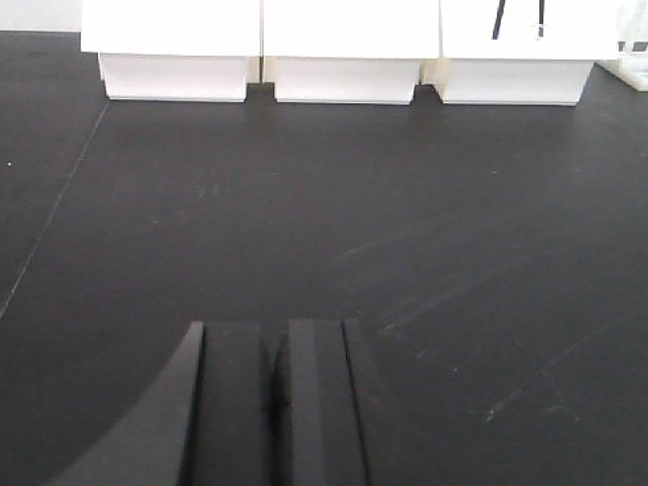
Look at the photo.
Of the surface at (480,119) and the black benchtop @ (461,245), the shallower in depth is the black benchtop @ (461,245).
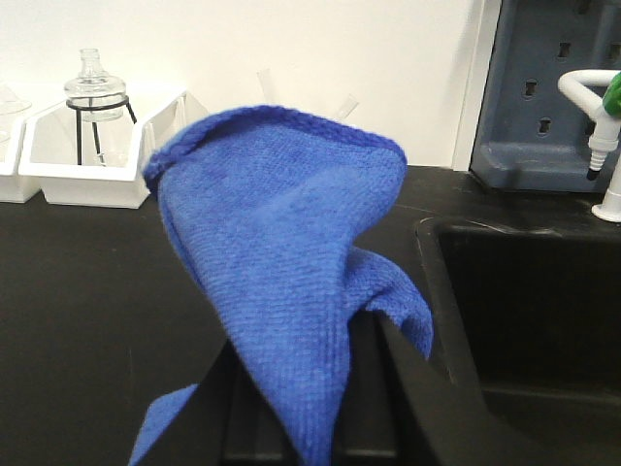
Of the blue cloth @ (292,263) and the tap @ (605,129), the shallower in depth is the blue cloth.
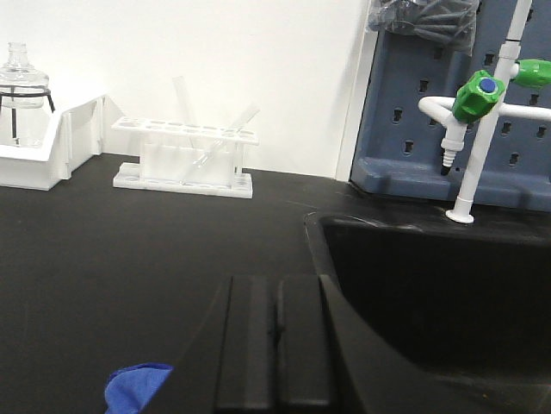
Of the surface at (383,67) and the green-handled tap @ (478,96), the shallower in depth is the green-handled tap @ (478,96).
